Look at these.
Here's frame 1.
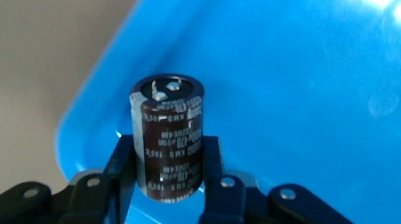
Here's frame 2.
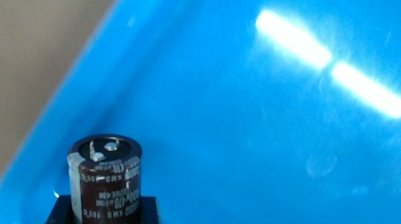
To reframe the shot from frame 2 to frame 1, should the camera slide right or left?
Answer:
left
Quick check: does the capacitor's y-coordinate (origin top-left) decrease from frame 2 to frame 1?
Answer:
yes
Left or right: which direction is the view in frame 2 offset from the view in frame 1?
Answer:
right
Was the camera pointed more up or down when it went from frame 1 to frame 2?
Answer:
up
